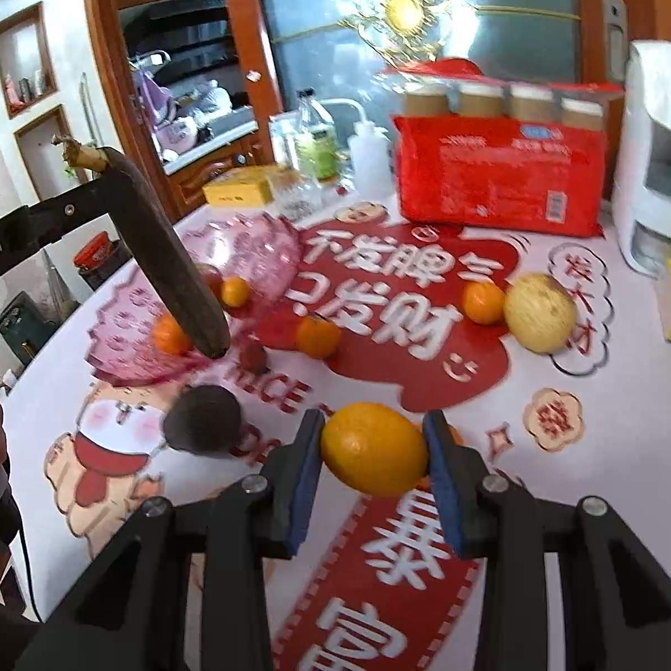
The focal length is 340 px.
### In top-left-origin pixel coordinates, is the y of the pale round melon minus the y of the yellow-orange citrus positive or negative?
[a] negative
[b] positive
[a]

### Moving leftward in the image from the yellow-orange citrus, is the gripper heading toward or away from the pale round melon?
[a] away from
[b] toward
[a]

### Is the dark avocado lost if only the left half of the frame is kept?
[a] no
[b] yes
[a]

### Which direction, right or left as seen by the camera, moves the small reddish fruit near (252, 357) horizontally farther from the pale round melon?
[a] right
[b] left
[b]

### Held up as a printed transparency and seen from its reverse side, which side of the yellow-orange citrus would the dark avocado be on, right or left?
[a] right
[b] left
[a]

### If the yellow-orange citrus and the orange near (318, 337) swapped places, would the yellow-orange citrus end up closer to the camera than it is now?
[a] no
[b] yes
[a]

